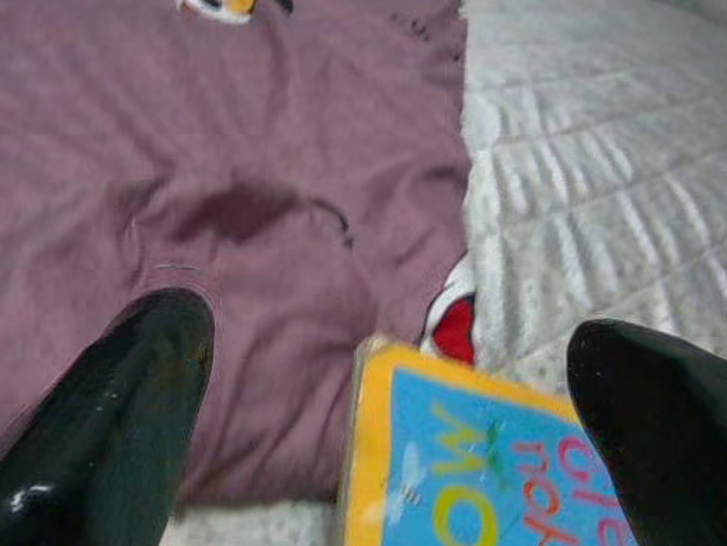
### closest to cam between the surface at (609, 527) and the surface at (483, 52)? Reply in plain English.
Depth-wise, of the surface at (609, 527) and the surface at (483, 52), the nearer is the surface at (609, 527).

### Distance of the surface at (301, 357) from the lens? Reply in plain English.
Looking through the camera, the surface at (301, 357) is about 24.2cm away.

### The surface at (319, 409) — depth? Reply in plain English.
From the viewpoint of this photo, the surface at (319, 409) is 24.2cm away.

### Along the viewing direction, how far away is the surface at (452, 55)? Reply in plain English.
The distance from the camera to the surface at (452, 55) is 64.2cm.

